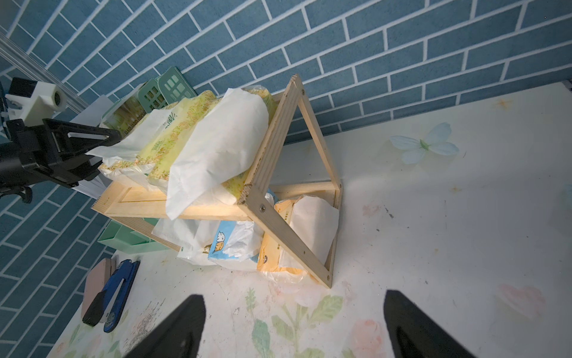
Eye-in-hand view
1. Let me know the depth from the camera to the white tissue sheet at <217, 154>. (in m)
0.158 m
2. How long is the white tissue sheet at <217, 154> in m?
0.122 m
